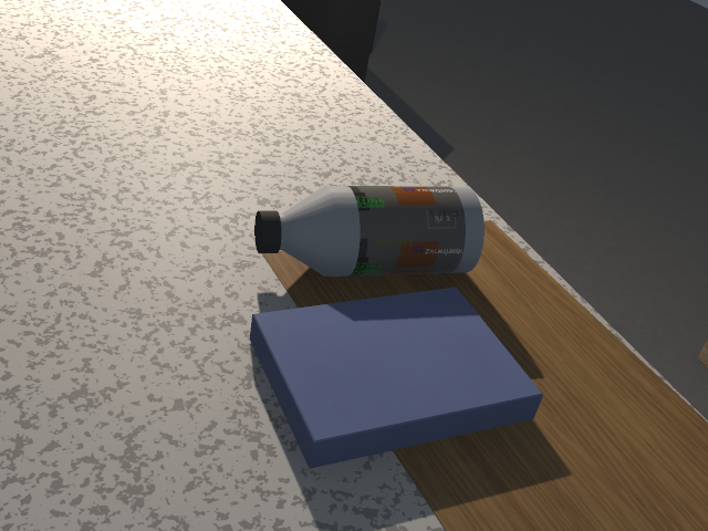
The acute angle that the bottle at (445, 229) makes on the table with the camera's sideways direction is 15 deg.
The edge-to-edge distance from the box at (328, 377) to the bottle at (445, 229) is 2.4cm.
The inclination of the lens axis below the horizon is 34 deg.
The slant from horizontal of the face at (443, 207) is 26 deg.
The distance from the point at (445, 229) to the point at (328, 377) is 15.9cm.
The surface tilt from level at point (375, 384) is 0 deg.
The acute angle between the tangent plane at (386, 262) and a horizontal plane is 78 deg.
